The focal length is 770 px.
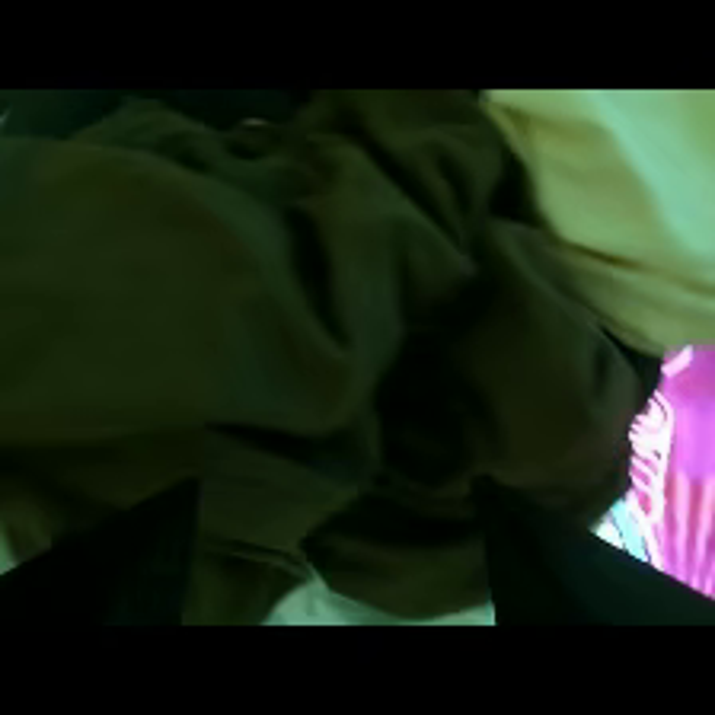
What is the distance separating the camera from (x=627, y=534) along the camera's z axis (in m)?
0.414

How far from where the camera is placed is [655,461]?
0.410 meters

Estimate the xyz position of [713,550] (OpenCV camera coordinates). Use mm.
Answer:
(201, 95, 405)

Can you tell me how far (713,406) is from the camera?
40.1 centimetres

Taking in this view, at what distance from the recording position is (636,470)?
1.347ft

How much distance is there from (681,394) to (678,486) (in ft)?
0.162

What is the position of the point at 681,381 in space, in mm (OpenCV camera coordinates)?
(183, 6, 404)

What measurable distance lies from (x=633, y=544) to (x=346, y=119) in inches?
10.55

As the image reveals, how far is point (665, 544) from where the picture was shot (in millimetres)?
410

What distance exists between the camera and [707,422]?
402 millimetres

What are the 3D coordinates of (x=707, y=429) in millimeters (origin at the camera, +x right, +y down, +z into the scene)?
(196, 31, 403)

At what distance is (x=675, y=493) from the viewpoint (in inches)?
16.08

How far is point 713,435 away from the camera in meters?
0.402

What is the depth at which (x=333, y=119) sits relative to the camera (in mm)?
339
